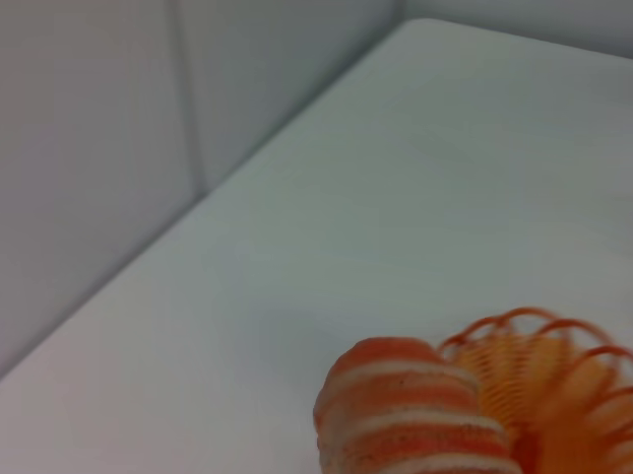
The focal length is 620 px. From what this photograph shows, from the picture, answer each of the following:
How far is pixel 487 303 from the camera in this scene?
0.41 meters

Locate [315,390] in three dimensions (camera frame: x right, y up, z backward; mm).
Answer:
(-1, -91, -368)

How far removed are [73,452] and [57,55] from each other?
21.8 centimetres

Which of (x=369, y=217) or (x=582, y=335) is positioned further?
(x=369, y=217)

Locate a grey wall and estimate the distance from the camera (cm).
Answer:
[112, 127], 38.7 cm

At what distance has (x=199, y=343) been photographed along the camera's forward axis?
1.302ft

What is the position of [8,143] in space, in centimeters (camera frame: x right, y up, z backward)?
(-16.2, 4.9, -32.7)

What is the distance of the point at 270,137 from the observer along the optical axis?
1.874 ft

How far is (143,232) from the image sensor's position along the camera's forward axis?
45.3 cm

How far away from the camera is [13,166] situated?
336mm

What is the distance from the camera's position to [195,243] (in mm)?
466

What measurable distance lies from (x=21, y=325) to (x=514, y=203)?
1.182 ft

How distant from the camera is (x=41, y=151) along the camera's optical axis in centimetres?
34.7

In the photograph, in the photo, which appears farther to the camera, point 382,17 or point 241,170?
point 382,17

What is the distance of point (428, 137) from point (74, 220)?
12.24 inches

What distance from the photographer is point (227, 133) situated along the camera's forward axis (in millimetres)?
503

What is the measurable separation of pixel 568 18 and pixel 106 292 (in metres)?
0.55

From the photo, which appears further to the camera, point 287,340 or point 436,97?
point 436,97
